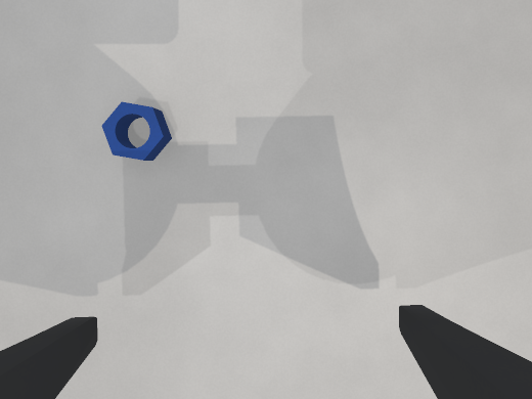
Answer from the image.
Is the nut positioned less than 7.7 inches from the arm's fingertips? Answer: yes
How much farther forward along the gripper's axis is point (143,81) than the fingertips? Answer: 0.9 inches
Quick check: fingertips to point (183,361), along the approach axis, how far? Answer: 0.8 inches
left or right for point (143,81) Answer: left
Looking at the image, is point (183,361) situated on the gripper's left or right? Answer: left
